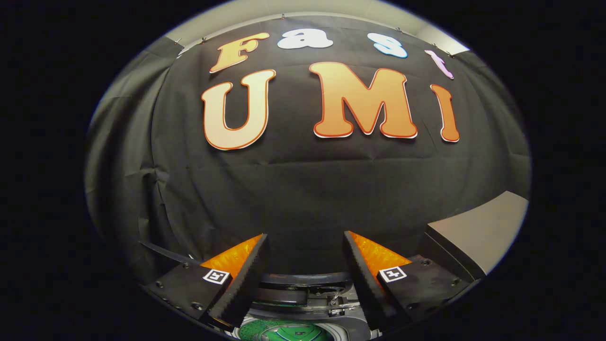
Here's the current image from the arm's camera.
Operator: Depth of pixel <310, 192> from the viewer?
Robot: Approx. 462 mm
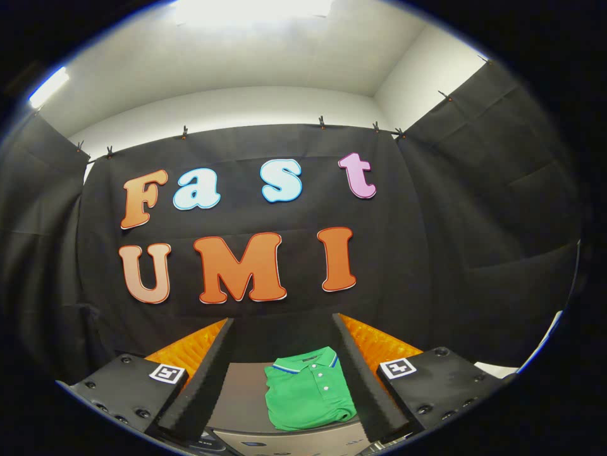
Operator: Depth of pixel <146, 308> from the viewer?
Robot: Approx. 700 mm
